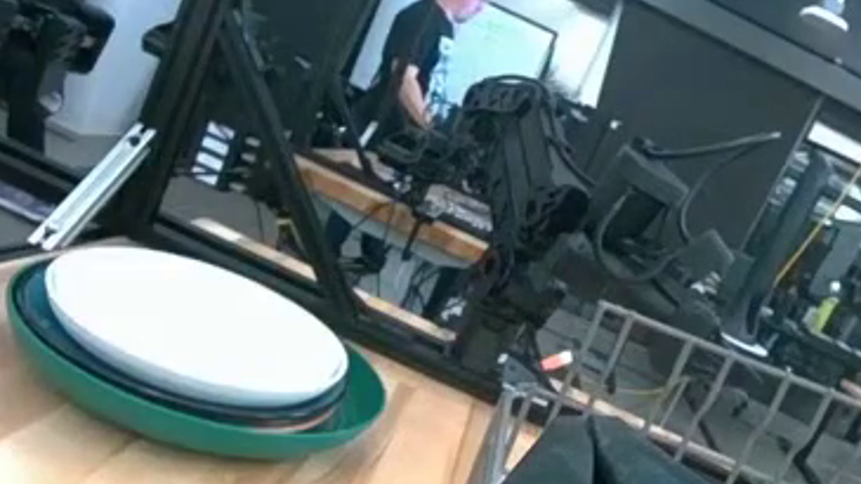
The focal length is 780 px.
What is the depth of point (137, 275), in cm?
52.8
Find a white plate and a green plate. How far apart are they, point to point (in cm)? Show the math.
White plate: pixel (180, 322), depth ≈ 49.3 cm
Green plate: pixel (206, 435), depth ≈ 43.1 cm
Offset across the image ≈ 7.7 cm
Depth offset = 49.3 - 43.1 = 6.2 cm
Straight-line distance = √(offset across the image² + depth offset²) = √(7.7² + 6.2²) = 9.9 cm
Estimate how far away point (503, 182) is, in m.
0.809
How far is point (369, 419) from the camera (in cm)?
52.8
